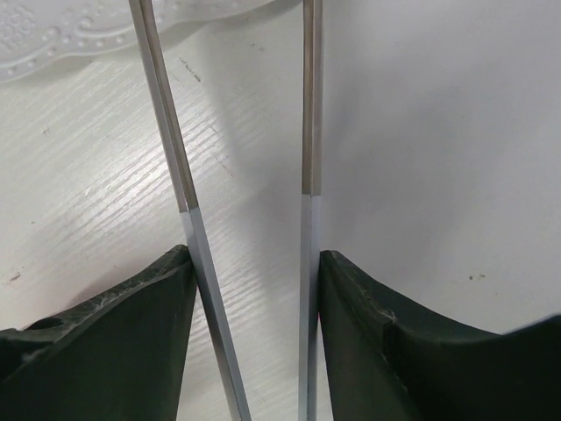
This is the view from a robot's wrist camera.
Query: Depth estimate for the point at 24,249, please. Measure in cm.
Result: About 20.2 centimetres.
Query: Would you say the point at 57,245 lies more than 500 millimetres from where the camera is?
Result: no
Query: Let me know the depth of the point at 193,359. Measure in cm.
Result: Maybe 21.8 centimetres.
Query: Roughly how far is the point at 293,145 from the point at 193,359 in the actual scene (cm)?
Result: Roughly 13.5 centimetres.
